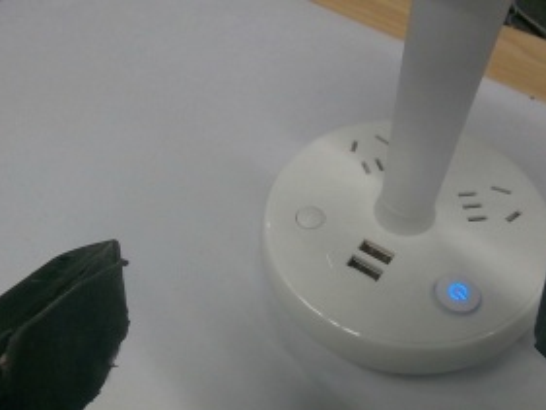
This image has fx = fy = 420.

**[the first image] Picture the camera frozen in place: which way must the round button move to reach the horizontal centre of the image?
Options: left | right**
left

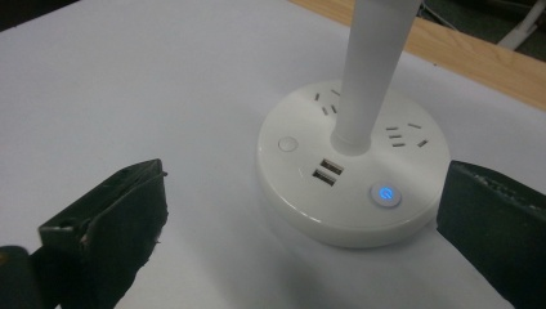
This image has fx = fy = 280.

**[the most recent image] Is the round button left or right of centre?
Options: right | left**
right

